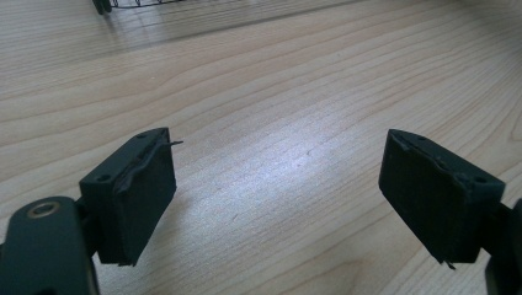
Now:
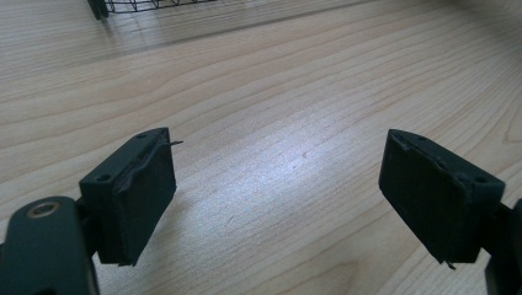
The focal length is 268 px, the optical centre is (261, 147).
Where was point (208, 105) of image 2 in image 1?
[212, 102]
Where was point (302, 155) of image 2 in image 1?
[306, 153]
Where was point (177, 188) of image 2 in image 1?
[179, 187]
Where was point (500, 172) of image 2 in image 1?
[505, 171]
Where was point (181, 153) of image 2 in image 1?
[184, 150]
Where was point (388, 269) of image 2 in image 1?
[393, 268]
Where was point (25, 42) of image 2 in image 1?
[28, 38]
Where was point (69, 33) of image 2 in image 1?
[72, 29]
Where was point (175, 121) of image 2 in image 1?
[179, 118]
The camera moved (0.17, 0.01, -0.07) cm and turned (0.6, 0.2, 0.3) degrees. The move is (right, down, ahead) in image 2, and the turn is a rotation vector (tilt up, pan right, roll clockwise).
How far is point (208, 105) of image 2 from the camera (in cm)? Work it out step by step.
In image 1: (212, 102)
Lens distortion: small
Without the rotation = (212, 102) rotated by (-0.6, -0.2, -0.3) degrees = (211, 105)
Parallax in x = 211 - 208 = 3 px, too small to triangulate
Depth by eye ~ 14.5 cm
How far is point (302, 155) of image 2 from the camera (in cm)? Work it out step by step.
In image 1: (306, 153)
Lens distortion: small
Without the rotation = (306, 153) rotated by (-0.6, -0.2, -0.3) degrees = (305, 156)
Parallax in x = 305 - 302 = 3 px, too small to triangulate
Depth by eye ~ 13.8 cm
